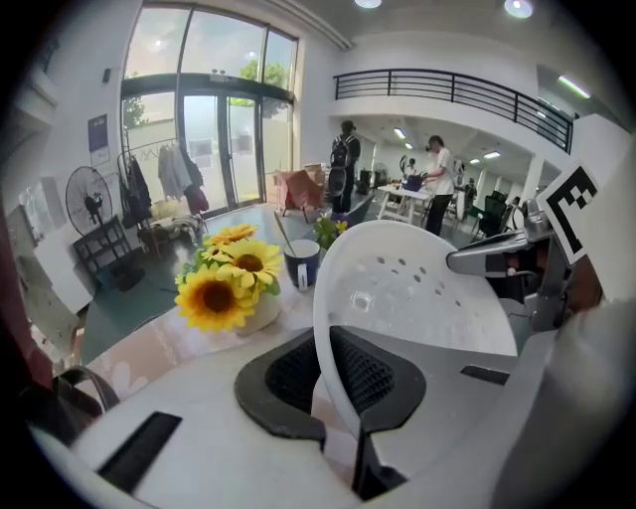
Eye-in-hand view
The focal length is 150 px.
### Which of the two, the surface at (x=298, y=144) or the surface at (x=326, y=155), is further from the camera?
surface at (x=326, y=155)

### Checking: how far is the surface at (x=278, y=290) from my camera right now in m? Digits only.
0.21

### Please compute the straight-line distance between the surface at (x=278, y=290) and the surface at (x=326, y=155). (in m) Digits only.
4.81

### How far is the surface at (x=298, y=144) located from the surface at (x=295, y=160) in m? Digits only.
0.41

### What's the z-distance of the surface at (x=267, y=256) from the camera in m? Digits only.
0.20

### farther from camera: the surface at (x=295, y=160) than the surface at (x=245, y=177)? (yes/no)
Yes

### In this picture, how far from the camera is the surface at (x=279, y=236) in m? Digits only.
2.03

